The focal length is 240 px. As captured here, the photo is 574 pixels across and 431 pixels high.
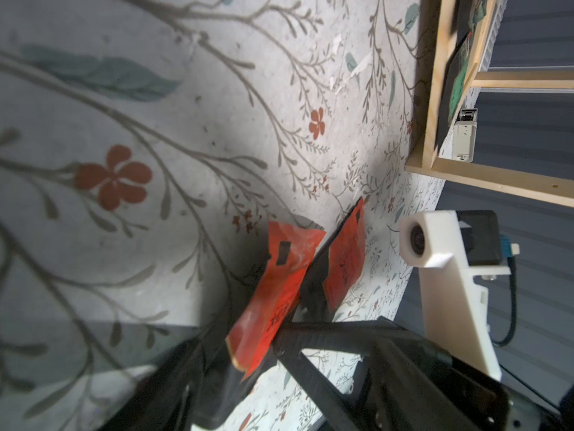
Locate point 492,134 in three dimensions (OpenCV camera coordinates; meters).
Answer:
(0.506, -0.186, 0.601)

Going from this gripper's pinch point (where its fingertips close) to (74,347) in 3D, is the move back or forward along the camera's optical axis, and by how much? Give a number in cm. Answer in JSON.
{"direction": "back", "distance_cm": 3.2}

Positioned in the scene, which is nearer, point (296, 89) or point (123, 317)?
point (123, 317)

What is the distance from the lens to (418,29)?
18.3 centimetres

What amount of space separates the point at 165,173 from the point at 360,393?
157mm

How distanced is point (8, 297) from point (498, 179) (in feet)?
0.996

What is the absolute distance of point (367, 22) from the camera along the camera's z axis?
0.127 metres

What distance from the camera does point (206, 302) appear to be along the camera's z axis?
96mm

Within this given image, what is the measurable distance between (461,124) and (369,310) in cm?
35.5

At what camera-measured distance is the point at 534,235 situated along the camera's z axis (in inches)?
20.54

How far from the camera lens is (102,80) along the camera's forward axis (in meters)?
0.052

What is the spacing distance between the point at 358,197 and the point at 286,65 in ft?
0.384

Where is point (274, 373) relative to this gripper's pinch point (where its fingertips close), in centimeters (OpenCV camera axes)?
(-0.7, 4.9, 6.7)

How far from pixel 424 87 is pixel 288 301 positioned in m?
0.233

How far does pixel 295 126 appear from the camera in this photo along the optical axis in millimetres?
107

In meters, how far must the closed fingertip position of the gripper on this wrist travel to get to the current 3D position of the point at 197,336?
0.035

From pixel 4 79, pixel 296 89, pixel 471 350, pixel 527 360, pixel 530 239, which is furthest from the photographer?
pixel 530 239

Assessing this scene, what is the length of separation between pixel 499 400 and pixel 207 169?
149 millimetres

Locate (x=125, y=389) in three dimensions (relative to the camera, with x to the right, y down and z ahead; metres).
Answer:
(-0.053, 0.054, 0.079)

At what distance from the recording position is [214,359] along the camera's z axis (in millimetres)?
107

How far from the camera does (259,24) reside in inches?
3.09

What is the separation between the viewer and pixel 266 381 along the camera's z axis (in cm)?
15.5

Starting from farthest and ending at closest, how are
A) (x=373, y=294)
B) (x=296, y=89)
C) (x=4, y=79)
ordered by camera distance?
1. (x=373, y=294)
2. (x=296, y=89)
3. (x=4, y=79)

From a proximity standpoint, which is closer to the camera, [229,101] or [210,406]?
[229,101]

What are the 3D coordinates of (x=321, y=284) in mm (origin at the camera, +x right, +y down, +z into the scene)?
(25, 46, 172)

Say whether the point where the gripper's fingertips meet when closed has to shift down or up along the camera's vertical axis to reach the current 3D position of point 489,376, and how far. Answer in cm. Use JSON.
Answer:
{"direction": "down", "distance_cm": 2.3}

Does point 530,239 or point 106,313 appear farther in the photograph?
point 530,239
